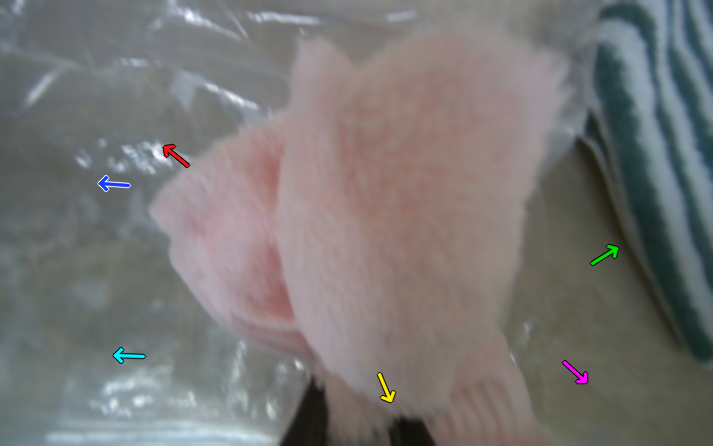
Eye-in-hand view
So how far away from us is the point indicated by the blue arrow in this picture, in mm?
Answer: 102
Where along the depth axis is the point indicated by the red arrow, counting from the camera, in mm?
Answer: 104
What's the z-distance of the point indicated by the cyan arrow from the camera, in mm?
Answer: 102
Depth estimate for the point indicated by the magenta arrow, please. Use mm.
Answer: 121
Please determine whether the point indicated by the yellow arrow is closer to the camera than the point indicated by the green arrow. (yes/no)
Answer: yes
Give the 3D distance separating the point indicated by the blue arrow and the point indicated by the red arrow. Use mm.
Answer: 29
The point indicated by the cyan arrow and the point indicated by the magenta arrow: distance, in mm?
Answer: 211
